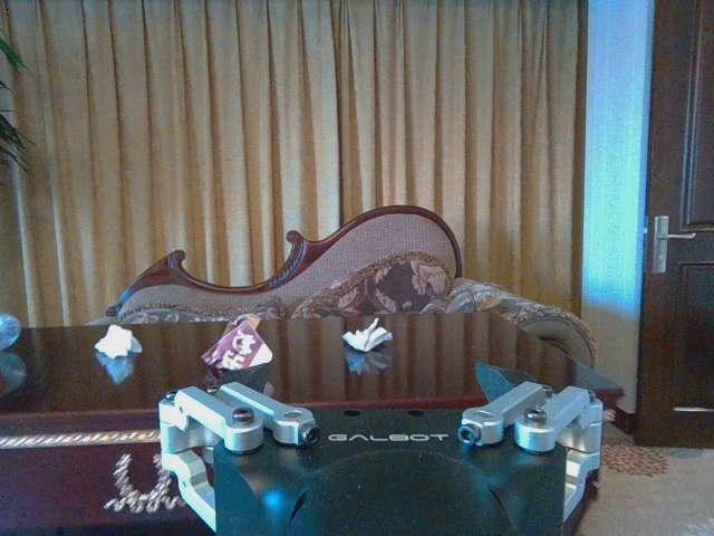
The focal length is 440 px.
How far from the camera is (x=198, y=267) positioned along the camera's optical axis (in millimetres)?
2625

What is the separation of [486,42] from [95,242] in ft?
8.646

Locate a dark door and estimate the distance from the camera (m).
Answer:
[681, 223], 1.789 m

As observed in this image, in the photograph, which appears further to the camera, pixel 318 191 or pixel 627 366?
pixel 318 191

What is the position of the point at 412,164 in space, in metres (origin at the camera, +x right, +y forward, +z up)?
(0.364, 2.682, 0.648)

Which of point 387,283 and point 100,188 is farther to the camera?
point 100,188

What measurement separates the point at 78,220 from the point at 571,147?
118.76 inches

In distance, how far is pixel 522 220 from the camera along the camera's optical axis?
2.747 metres

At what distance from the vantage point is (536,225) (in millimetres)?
2762

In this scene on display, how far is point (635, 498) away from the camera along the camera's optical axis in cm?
156.0

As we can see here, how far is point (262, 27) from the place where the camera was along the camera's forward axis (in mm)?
2503

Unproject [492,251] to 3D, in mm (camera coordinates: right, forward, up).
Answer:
(881, 2756, 117)

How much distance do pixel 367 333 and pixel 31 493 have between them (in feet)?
1.599

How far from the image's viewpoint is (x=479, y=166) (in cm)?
269.5

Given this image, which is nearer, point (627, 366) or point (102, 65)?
point (627, 366)

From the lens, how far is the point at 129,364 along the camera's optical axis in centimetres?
68.1

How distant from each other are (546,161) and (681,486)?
73.03 inches

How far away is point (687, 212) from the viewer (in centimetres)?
178.2
